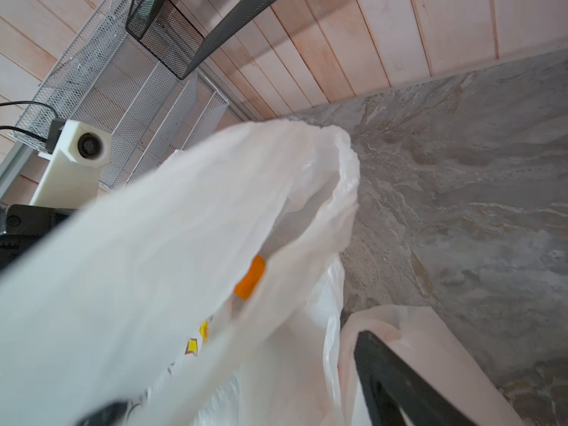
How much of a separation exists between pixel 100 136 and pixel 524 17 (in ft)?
1.691

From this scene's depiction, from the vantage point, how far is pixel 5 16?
381mm

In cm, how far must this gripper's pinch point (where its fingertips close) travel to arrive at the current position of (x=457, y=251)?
27.5

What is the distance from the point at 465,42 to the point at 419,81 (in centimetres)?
6.4

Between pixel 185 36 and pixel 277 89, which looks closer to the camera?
pixel 185 36

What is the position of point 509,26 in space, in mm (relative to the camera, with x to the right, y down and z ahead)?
(290, -228, 358)

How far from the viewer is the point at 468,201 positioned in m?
0.303

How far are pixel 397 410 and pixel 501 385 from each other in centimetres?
20.5

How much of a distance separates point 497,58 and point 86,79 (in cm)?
69.6

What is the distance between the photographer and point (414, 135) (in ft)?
1.258

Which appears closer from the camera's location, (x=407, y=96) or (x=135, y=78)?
(x=407, y=96)

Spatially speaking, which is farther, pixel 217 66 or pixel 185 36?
pixel 217 66

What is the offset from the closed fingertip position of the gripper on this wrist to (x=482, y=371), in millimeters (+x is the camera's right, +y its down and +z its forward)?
(175, 72, 131)

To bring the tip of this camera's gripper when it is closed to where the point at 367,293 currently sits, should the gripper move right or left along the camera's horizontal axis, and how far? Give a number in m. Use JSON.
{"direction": "right", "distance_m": 0.115}

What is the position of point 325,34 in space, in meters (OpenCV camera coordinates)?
(0.070, -0.299, 0.440)

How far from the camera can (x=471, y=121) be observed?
342 mm

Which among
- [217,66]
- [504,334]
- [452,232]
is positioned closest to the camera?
[504,334]

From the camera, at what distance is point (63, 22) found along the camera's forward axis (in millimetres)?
439

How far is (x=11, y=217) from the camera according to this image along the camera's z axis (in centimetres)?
13.6

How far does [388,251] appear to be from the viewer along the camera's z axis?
330 mm

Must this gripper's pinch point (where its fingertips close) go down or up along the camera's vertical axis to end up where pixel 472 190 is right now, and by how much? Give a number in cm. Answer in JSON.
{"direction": "up", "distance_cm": 7.3}

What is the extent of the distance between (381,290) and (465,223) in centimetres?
11.3

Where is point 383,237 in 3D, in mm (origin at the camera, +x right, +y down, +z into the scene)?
(129, 30, 341)

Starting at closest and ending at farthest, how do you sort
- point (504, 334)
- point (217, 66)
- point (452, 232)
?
1. point (504, 334)
2. point (452, 232)
3. point (217, 66)

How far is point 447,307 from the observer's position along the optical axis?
27.1cm

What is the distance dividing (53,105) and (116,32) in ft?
0.622

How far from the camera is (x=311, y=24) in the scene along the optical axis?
43.1 cm
